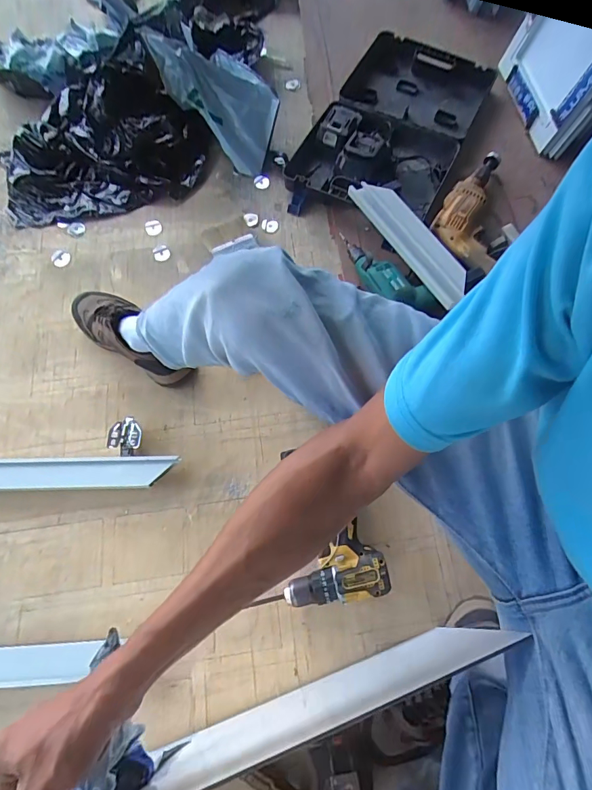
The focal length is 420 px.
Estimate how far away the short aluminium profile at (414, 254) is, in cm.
83.0
